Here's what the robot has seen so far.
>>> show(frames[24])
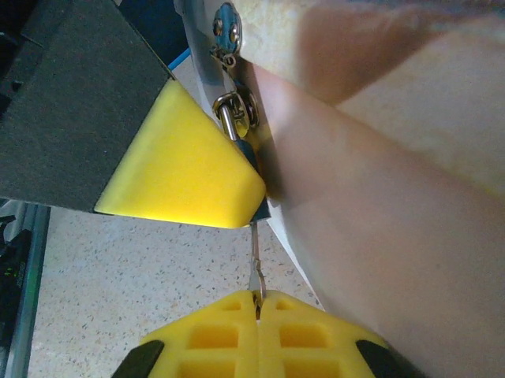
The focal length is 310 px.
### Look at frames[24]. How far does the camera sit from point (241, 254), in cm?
about 23.3cm

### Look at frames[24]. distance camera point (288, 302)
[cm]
about 8.2cm

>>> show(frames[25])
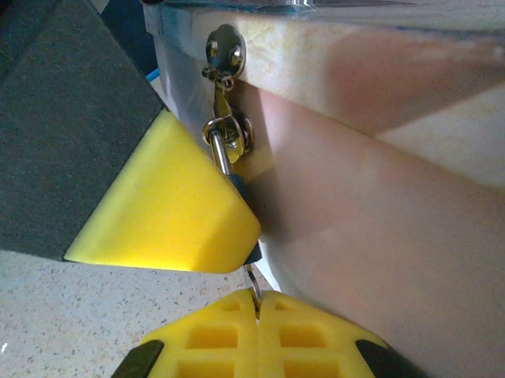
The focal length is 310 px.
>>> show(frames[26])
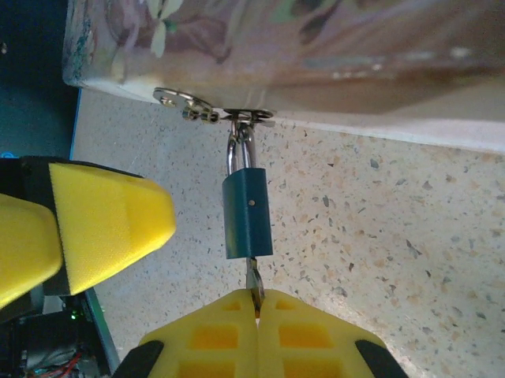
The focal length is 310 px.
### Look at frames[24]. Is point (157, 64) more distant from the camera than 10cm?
no

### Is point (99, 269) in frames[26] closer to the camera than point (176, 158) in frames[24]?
no

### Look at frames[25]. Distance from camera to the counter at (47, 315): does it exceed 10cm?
yes

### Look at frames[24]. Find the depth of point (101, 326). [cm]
about 26.6cm

